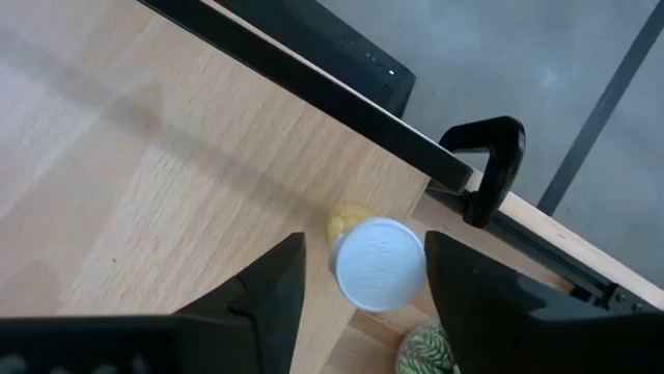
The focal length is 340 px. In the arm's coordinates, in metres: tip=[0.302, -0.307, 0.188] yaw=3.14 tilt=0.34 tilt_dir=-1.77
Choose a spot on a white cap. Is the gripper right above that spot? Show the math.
White cap: at (379, 264)
Where the gripper would land: (371, 244)
Gap right in the picture ≈ 0.000 m
Gap up in the picture ≈ -0.003 m
Picture right, in the arm's axes = (cos(yaw), sin(yaw)) = (cos(3.14), sin(3.14)) = (-1.000, 0.002)
Picture up, in the arm's axes = (-sin(yaw), cos(yaw)) = (-0.002, -1.000)
Move = gap right × picture right + gap up × picture up = 0.000 × (-1.000, 0.002) + (-0.003) × (-0.002, -1.000) = (0.000, 0.003) m
Target = tip + move = (0.302, -0.307) + (0.000, 0.003) = (0.302, -0.304) m
Length of the move = √(0.000² + 0.003²) = 0.003 m
Lined up (within 0.02 m)? 0.003 < 0.02, so yes
